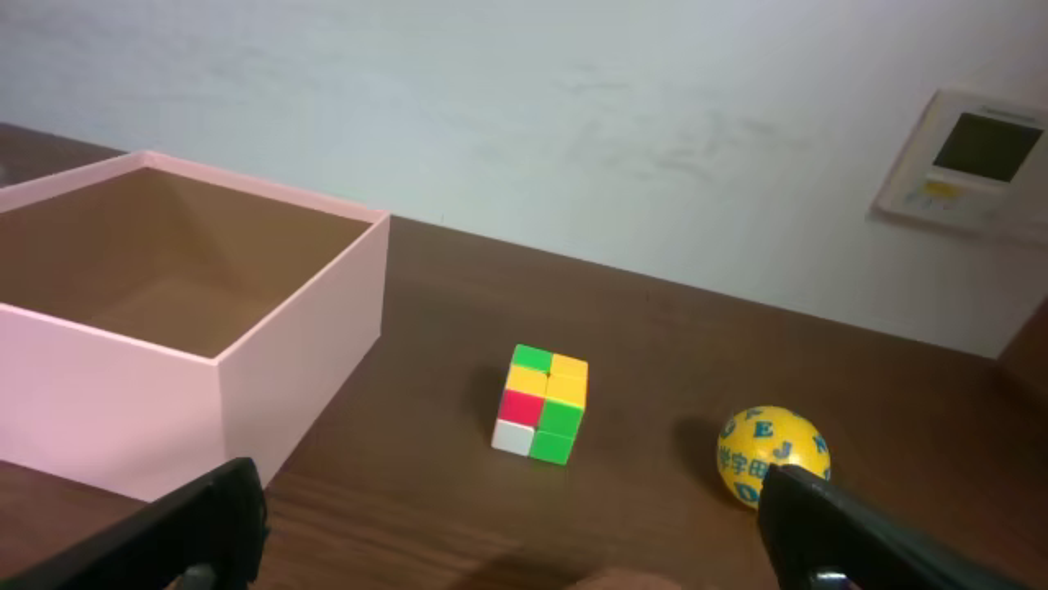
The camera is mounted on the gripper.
What's the grasp width for the multicoloured cube located at (544, 394), in inches? No need to be exact. Tell me briefly. Roughly 2 inches.
